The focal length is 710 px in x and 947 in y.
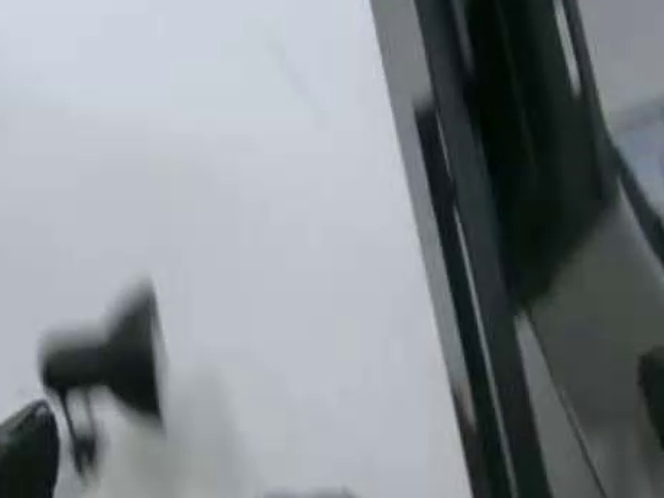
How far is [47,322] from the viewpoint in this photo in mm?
978

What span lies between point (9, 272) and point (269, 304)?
399 millimetres

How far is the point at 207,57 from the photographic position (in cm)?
101.0

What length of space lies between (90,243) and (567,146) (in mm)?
642

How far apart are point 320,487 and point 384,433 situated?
95 millimetres

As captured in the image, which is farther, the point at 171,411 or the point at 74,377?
the point at 171,411

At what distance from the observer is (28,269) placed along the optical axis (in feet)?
3.276

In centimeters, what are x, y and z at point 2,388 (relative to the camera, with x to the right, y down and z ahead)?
(-47.6, 15.0, 97.2)

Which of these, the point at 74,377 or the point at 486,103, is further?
the point at 486,103

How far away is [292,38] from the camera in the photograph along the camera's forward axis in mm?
994

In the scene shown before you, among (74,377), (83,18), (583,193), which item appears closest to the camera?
(74,377)

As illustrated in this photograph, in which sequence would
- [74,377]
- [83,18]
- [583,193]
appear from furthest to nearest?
1. [83,18]
2. [583,193]
3. [74,377]

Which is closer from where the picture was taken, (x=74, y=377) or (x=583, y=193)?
(x=74, y=377)

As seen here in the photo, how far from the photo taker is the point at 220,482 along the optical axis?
0.893 metres

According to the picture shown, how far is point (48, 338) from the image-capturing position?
3.187ft

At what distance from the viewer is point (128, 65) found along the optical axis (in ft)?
3.376

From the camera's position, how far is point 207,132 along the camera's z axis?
3.248 feet

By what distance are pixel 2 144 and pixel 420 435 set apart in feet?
2.283

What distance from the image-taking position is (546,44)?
88.4 cm

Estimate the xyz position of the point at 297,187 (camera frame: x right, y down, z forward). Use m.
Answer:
(-0.048, -0.060, 0.954)

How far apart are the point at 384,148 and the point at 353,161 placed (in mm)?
42

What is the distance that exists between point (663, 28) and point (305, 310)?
8.512ft

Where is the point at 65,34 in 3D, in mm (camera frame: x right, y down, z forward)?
(-402, -242, 1055)
